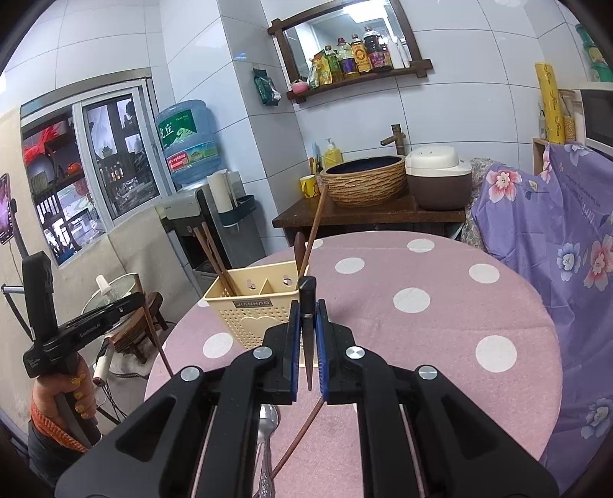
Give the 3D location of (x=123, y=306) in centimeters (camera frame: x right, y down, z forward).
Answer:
(-20.3, 6.5, 19.6)

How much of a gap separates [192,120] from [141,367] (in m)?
0.974

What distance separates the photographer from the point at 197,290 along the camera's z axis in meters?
1.233

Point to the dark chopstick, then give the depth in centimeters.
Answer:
(299, 436), 22.6 centimeters

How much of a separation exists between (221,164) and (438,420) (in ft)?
3.906

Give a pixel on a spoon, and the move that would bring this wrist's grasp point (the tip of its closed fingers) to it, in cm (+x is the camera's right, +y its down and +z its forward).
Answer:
(266,433), offset (-5.4, 20.6, 10.4)

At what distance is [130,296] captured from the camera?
0.210 m

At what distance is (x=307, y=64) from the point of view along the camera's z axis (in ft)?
3.305

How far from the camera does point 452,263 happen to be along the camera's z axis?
17.51 inches

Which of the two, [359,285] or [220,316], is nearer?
[220,316]

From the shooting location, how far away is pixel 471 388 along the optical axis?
0.209 metres

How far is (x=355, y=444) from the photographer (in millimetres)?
201

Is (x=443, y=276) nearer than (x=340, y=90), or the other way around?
(x=443, y=276)

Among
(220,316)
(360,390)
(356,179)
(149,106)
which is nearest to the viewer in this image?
(360,390)

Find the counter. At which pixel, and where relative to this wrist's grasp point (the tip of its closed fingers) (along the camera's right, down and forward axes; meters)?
[422,299], offset (0.209, 0.058, 0.259)

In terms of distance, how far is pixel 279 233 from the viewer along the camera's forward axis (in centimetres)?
115.5

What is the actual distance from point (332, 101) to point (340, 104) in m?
0.045

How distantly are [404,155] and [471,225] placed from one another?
509 mm

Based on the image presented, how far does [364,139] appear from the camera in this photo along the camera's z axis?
1102mm

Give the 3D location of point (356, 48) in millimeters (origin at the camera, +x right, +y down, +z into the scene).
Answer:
(229, -928, 785)

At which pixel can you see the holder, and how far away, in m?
(253, 307), 0.279 m
